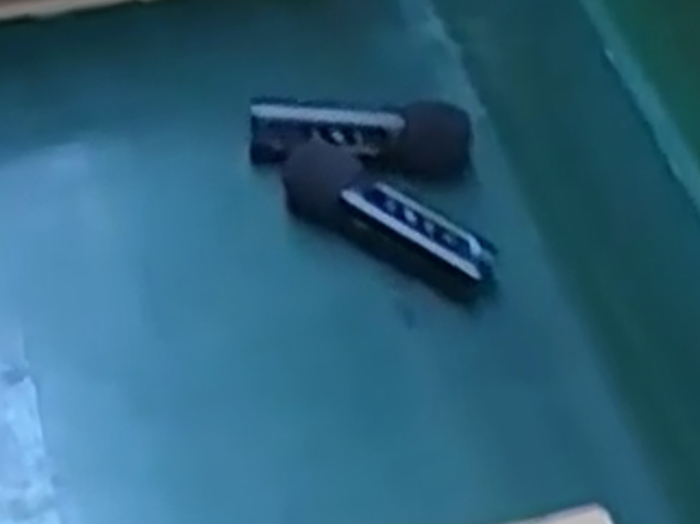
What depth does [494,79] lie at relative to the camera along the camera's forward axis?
17.98 inches

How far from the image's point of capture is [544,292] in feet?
1.356

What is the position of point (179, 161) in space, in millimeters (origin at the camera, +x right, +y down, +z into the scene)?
(-50, -30, 423)

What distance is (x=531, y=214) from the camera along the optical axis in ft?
1.390

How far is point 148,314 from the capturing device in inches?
15.37

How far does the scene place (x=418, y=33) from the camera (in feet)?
1.497

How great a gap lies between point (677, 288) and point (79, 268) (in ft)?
0.567

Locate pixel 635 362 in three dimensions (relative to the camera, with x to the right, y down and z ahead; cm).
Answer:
(8.0, 2.8, 40.8)

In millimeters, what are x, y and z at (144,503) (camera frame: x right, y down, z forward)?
(-51, 60, 358)

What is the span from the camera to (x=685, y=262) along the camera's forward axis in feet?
1.407

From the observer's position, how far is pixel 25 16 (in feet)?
1.478

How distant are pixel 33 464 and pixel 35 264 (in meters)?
0.062

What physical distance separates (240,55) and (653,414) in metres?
0.168

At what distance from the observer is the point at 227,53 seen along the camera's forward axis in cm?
45.2

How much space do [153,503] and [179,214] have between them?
9.0cm

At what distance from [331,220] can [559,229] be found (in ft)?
0.226

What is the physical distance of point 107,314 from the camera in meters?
0.390

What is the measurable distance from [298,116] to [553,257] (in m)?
0.085
